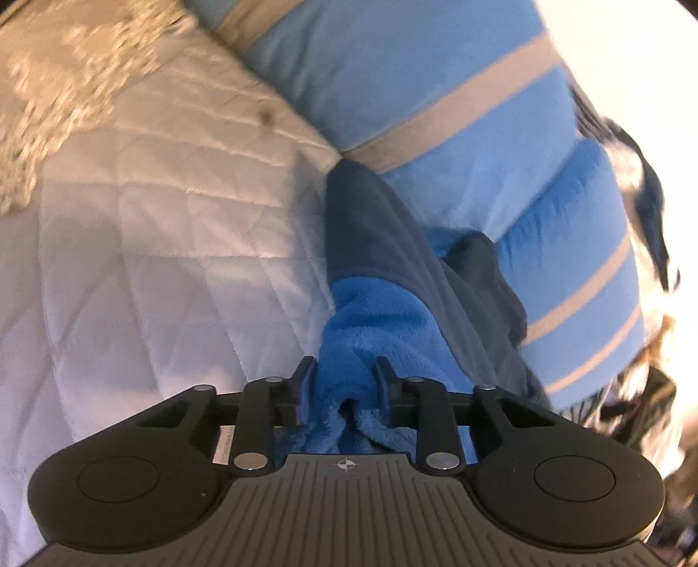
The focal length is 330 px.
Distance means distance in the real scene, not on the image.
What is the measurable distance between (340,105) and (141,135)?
189mm

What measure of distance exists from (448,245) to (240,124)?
0.264 meters

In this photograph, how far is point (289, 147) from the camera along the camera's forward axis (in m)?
0.264

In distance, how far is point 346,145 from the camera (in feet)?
1.015

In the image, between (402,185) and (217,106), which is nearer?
(217,106)

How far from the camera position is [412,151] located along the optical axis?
0.304m

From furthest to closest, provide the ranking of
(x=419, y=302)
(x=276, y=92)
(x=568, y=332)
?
(x=568, y=332), (x=276, y=92), (x=419, y=302)

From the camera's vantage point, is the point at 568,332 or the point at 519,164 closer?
the point at 519,164

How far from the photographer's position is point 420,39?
0.224 m

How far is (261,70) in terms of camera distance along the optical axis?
0.250 meters

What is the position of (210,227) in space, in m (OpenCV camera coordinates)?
(-0.080, -0.038, 0.175)

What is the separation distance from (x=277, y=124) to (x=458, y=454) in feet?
0.937

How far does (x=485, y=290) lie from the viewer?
39.5 cm

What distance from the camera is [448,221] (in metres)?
0.359

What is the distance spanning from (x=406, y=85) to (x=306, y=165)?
12.4 centimetres

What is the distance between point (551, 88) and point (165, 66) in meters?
0.401

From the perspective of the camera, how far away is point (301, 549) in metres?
0.038

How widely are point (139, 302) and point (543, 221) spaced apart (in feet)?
1.500

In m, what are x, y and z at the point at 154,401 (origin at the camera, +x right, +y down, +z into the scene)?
(-0.083, 0.047, 0.116)

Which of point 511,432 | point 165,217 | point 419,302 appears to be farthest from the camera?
point 419,302

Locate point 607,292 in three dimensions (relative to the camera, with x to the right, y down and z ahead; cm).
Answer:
(47.5, 0.1, 45.1)

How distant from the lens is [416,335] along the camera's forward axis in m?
0.179
